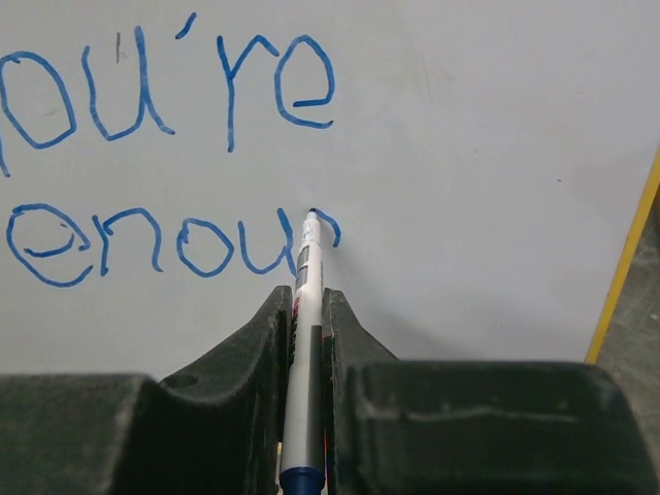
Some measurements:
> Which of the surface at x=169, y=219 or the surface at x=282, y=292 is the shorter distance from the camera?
the surface at x=282, y=292
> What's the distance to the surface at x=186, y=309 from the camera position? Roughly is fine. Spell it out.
two hundred twenty-six millimetres
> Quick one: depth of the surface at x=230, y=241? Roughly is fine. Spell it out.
two hundred twelve millimetres
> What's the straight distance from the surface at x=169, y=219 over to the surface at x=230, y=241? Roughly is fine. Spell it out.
twenty-nine millimetres
